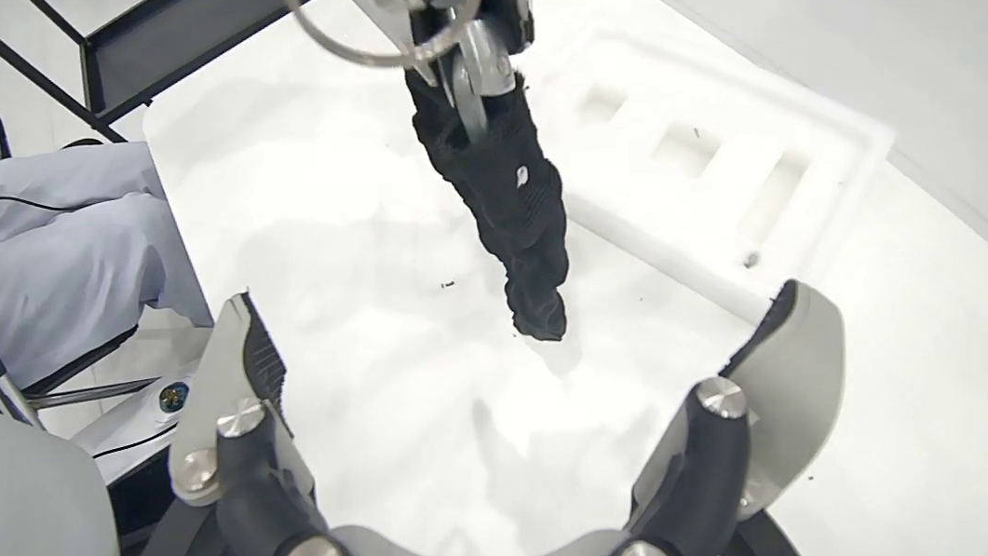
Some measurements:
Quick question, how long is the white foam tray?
30.3 centimetres
